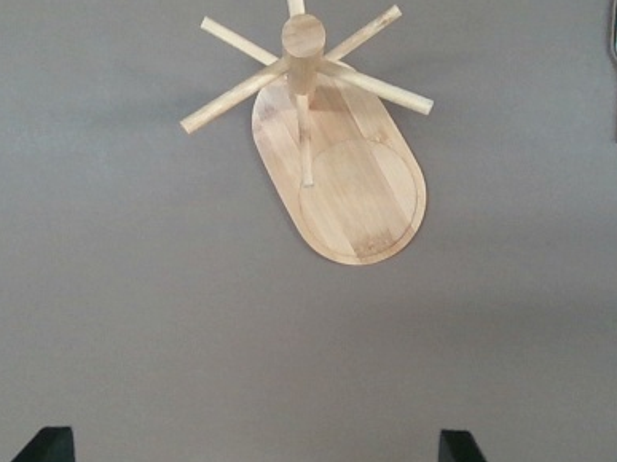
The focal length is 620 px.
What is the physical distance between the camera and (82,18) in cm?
61.5

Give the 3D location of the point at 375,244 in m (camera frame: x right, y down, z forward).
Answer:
(0.068, 0.014, 0.633)

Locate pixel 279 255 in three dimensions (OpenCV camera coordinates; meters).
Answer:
(-0.030, 0.026, 0.643)

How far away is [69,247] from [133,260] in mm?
68

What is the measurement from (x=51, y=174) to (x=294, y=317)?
0.955 feet

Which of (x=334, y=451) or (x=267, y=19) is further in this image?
(x=334, y=451)

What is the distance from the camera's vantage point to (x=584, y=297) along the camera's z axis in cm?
65.4

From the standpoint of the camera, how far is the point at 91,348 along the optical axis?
0.65 m

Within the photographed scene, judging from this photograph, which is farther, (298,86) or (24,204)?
(24,204)

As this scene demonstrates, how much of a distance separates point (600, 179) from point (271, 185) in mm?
339

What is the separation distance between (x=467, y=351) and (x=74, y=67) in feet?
1.65

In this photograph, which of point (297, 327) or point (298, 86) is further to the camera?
point (297, 327)

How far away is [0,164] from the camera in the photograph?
627 millimetres

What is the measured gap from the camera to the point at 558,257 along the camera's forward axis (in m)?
0.65

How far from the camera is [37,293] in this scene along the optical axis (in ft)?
2.10

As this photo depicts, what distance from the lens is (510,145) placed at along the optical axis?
2.091 ft

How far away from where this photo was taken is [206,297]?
64.5 centimetres
